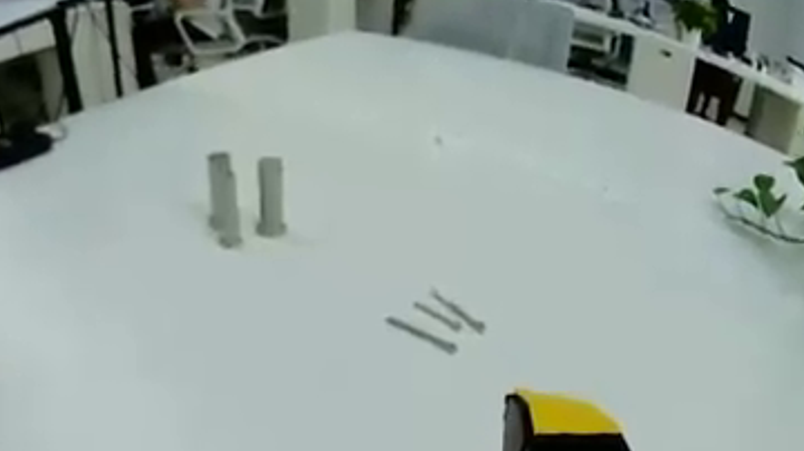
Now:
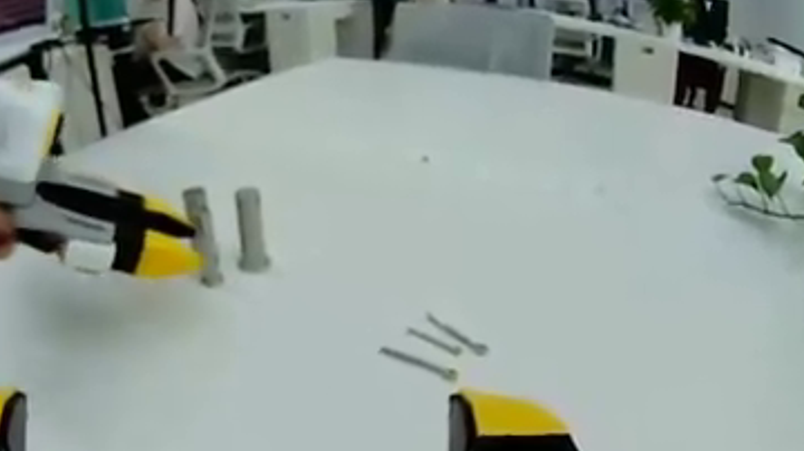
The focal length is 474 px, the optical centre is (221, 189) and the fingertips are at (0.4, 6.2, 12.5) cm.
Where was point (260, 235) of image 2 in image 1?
[279, 202]
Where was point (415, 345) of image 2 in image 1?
[419, 318]
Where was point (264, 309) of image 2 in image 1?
[281, 273]
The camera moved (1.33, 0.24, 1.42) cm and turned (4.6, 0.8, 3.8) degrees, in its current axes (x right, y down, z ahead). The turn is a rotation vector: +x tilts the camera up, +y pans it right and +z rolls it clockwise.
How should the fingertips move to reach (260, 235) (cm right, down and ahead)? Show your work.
Match in image 1: (279, 202)
Lens distortion: small
Without the rotation = (279, 202) rotated by (-4.6, -0.8, -3.8) degrees = (275, 236)
Shift in x = 275 - 260 = 15 px
Pixels from centre = 275 - 221 = 54 px
Depth = (focal length * move right - pixels from centre * move ahead) / shift = (474 * 1.33 - 54 * 1.42) / 15 = (630.42 - 76.68) / 15 = 553.74 / 15 = 36.9 cm
Right of the camera = (x - centre x) * depth / focal length = (260 - 221) * 36.9 / 474 = 3.0 cm
Down from the camera = (y - centre y) * depth / focal length = (235 - 189) * 36.9 / 474 = 3.6 cm
From the fingertips = (right, down, depth) - fingertips = (3.0, 3.6, 36.9) - (0.4, 6.2, 12.5) = (2.6, -2.6, 24.4) cm
Between the fingers? no
